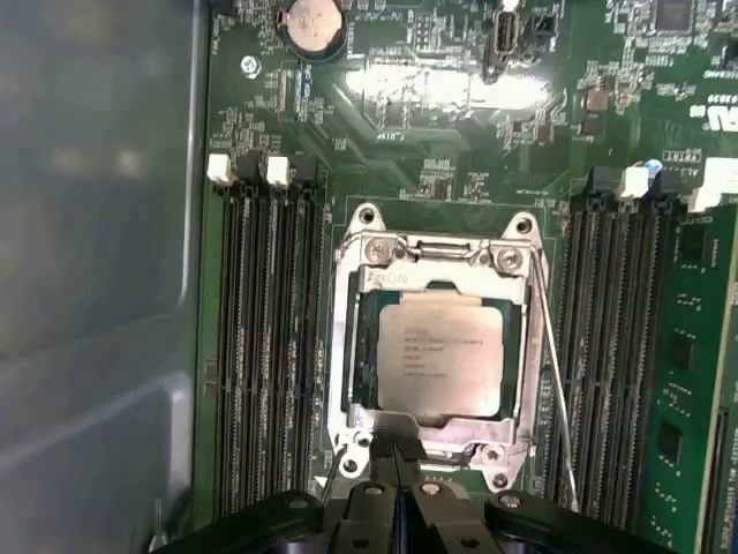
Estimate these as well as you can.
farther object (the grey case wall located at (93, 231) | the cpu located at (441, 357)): cpu
